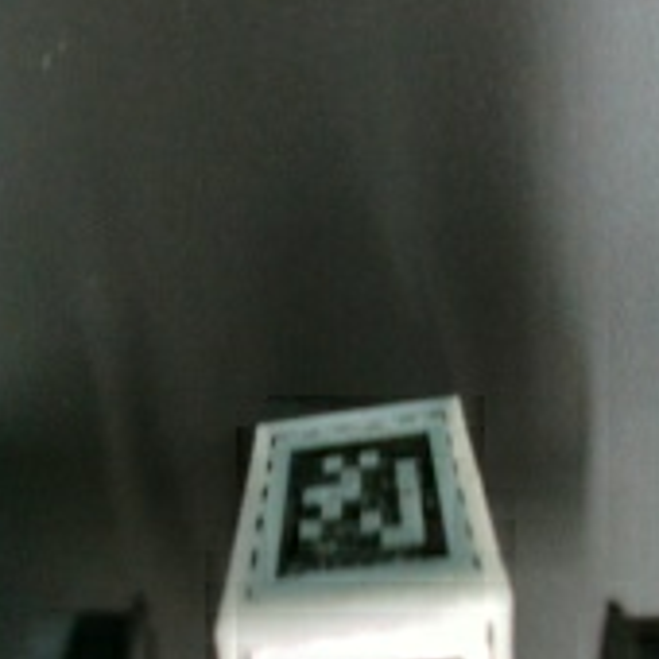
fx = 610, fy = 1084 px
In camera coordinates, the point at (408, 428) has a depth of 3.4 inches.
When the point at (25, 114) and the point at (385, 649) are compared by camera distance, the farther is the point at (25, 114).
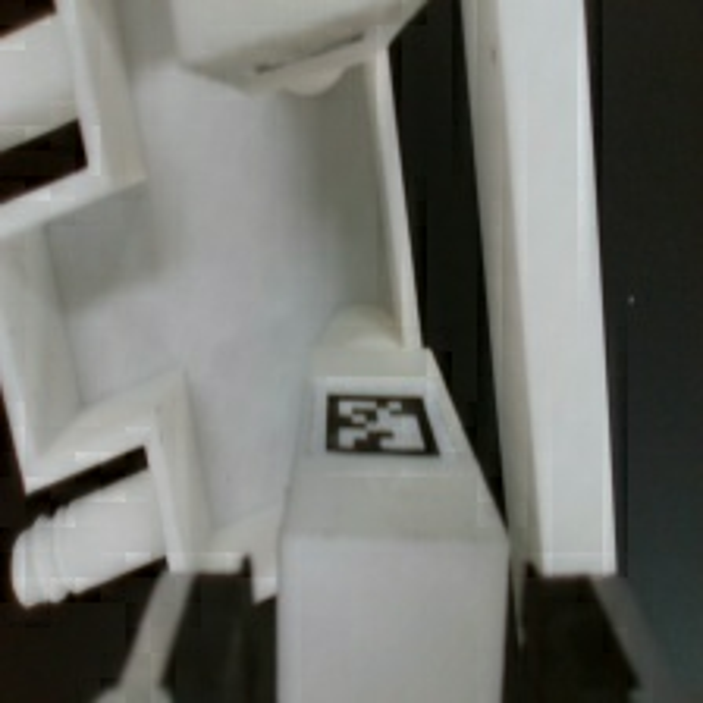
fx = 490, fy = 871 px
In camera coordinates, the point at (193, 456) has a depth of 5.7 inches.
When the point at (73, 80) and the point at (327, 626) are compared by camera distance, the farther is the point at (73, 80).
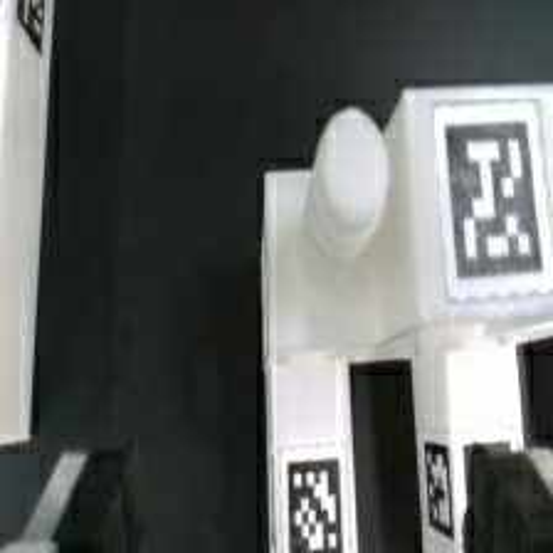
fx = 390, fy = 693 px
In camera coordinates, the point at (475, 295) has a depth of 3.3 inches.
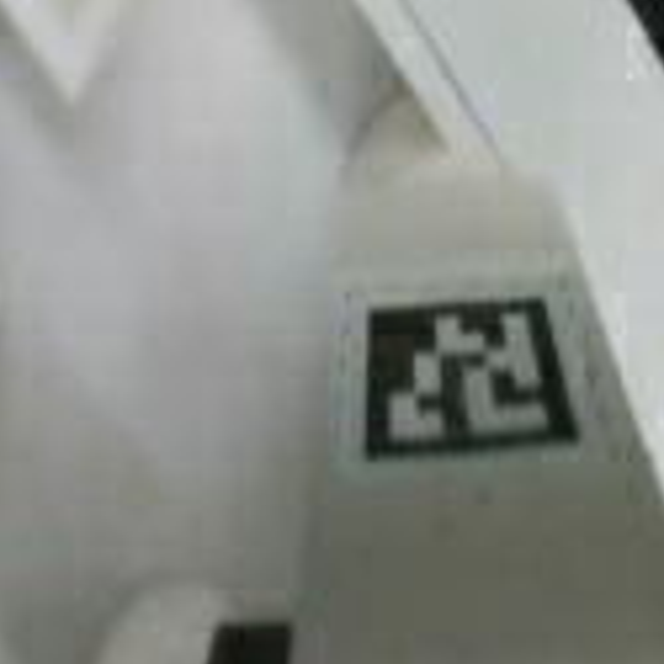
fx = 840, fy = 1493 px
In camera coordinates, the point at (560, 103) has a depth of 4.4 inches.
